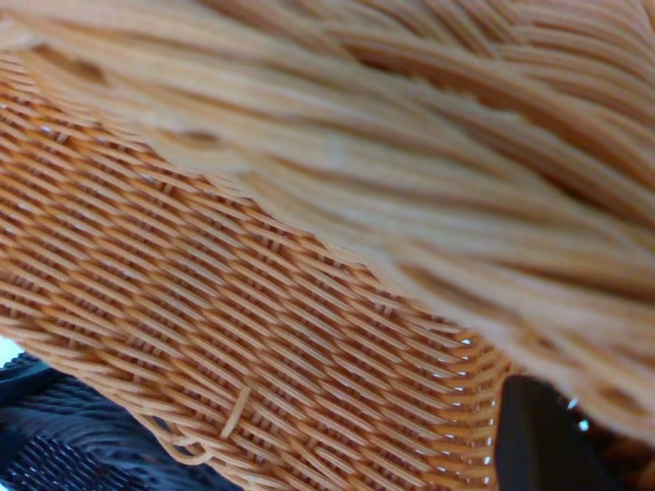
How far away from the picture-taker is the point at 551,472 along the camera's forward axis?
0.092 m

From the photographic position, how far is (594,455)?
9.7 cm

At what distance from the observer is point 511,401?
117 mm
